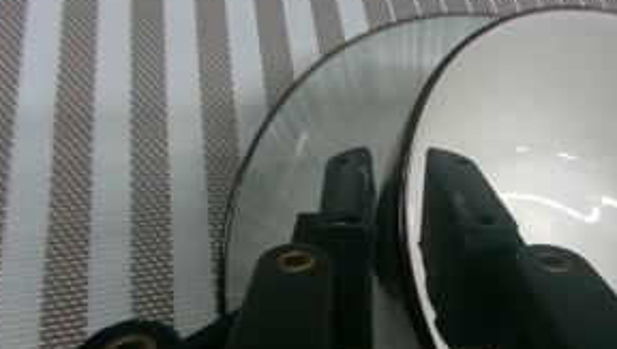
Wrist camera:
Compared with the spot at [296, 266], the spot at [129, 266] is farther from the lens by 0.068 m.
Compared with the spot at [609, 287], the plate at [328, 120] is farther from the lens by 0.084 m.
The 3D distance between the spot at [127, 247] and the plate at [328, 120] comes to 0.071 m.
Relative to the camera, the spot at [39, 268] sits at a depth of 0.139 m.
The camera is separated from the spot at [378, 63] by 0.150 m.
